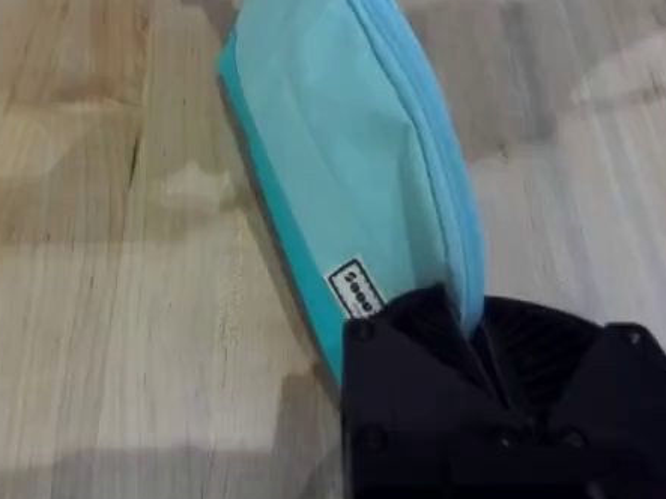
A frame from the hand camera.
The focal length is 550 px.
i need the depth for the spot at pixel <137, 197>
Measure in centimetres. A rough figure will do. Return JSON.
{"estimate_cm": 27}
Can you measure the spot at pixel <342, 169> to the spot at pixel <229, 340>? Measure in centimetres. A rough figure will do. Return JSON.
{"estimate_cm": 10}
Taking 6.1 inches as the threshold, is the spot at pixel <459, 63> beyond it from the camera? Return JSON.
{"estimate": true}
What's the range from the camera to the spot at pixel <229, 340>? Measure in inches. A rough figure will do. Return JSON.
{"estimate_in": 10}
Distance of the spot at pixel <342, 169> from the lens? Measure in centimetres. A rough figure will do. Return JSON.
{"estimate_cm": 21}
